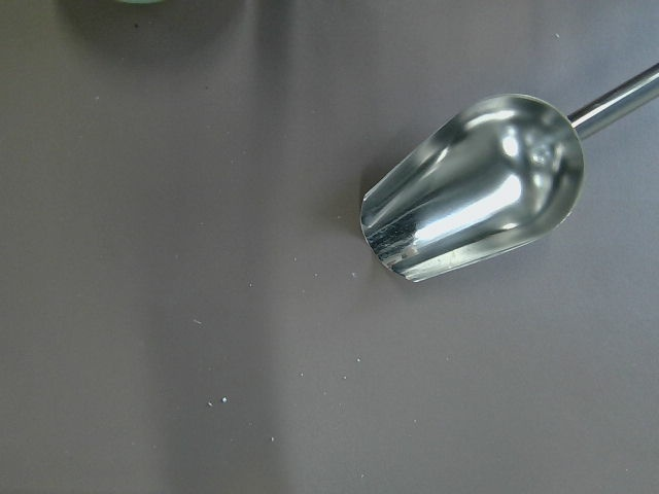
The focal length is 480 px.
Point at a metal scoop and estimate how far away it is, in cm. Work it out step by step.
Location: (474, 190)
Endpoints: (483, 100), (554, 227)
Span in pixels = √((554 − 483)² + (227 − 100)²) = 145 px
Physical span ≈ 9.5 cm
Depth = focal length × physical span ÷ span in pixels = 480 × 9.5 ÷ 145 = 31.4 cm
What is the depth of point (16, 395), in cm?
34.6
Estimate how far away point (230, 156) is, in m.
0.341
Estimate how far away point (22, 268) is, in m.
0.343
